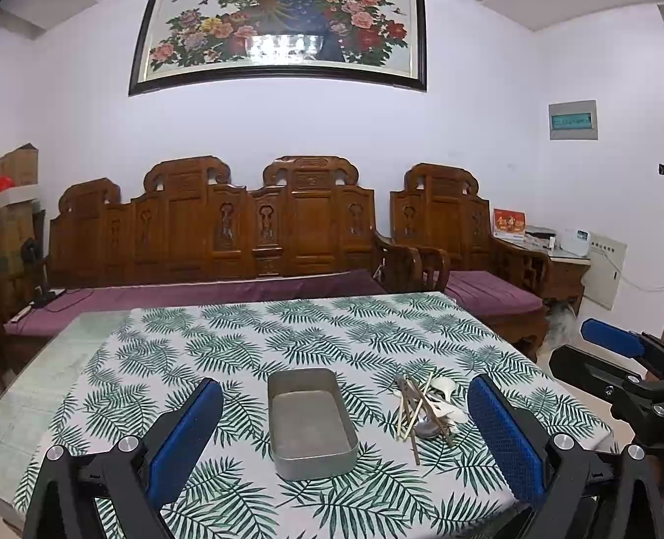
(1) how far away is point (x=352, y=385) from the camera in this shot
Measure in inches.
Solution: 22 in.
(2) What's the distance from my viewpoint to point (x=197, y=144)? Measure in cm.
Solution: 148 cm.
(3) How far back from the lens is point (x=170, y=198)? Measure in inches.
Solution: 58 in.
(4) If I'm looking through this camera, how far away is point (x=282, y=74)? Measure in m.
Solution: 1.46 m.
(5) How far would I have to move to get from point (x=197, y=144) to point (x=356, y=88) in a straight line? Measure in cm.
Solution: 95 cm.
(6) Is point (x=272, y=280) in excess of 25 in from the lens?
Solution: Yes.
